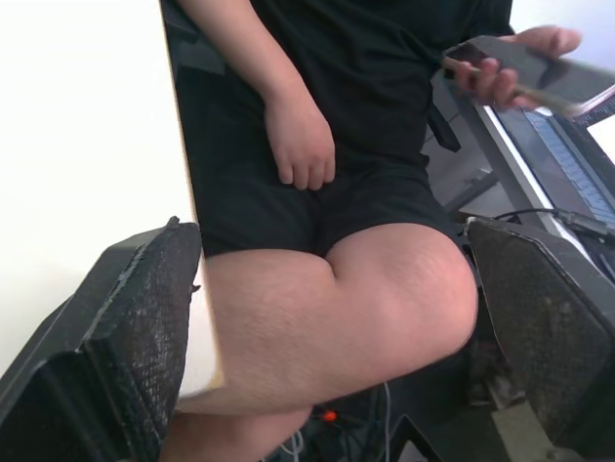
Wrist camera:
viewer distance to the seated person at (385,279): 10.8 in
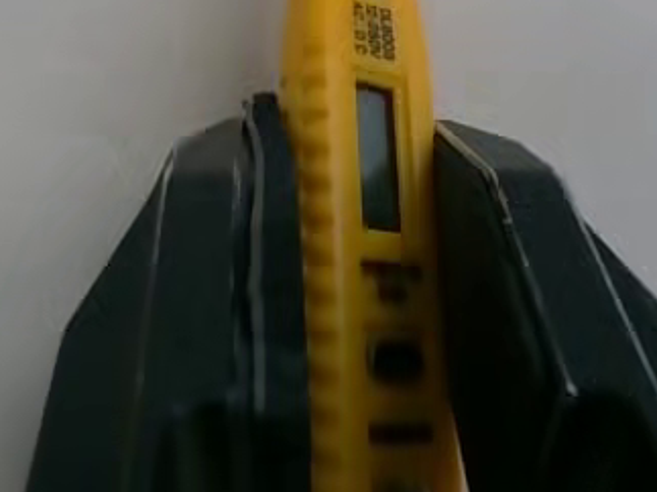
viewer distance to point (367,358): 3.0 in
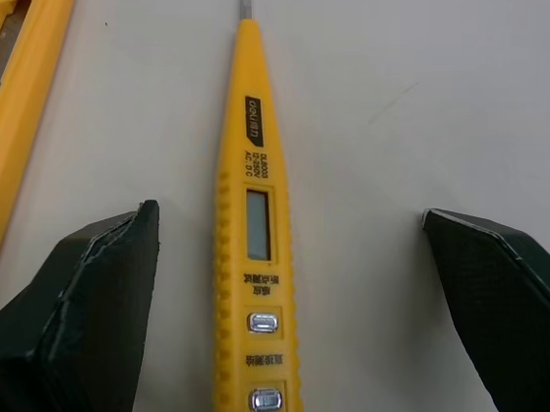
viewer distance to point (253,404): 2.9 in
